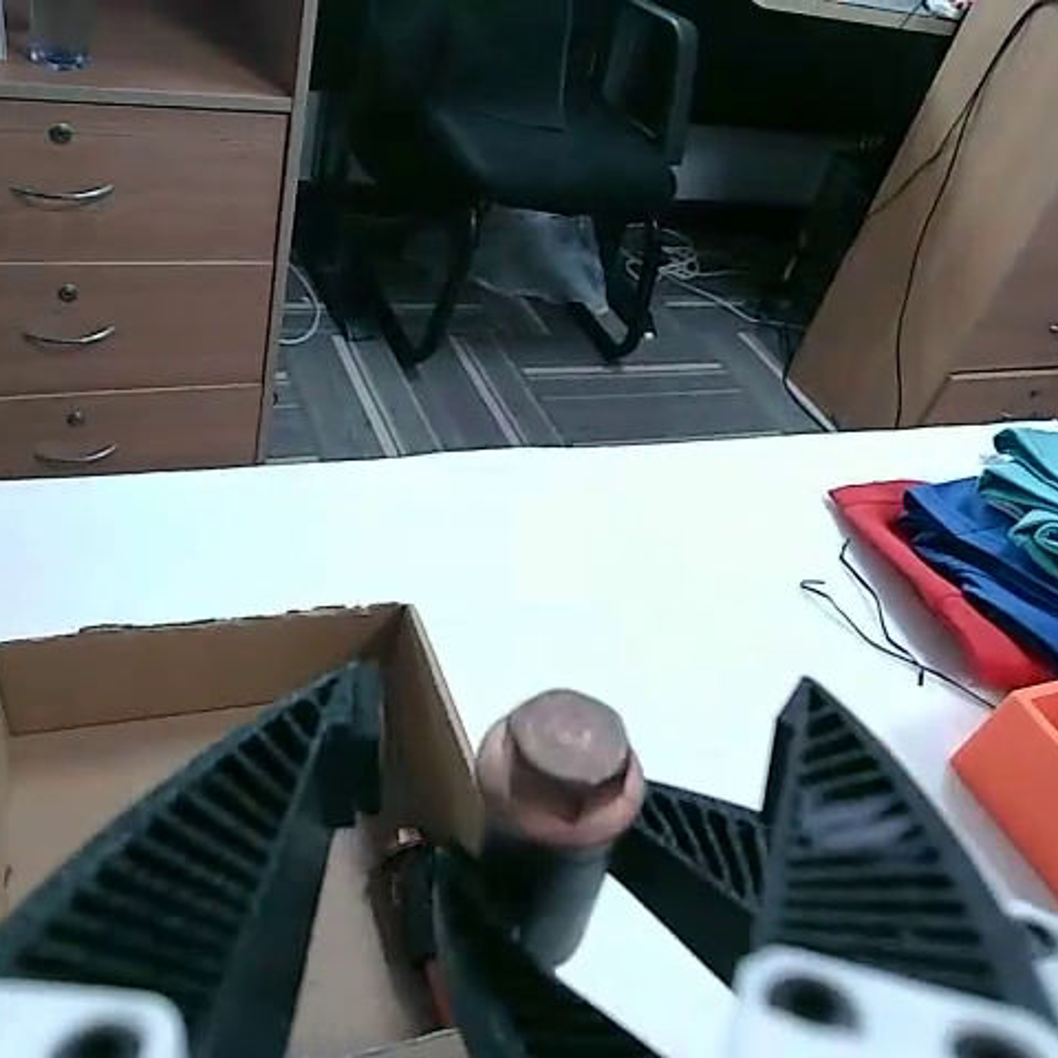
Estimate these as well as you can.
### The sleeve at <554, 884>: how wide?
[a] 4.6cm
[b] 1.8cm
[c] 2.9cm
b

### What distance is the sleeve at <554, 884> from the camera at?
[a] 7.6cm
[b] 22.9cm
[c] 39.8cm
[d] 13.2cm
d

